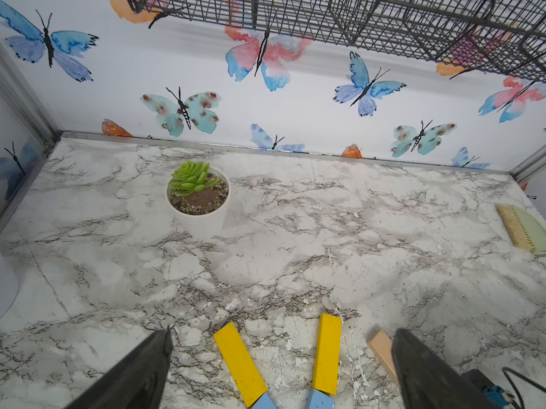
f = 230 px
Operator: Looking at this frame, how far are the fingertips from the small succulent pot at pixel column 197, row 208 in centimeters? Roughly is fine. Spell it out.
Robot: Twenty-six centimetres
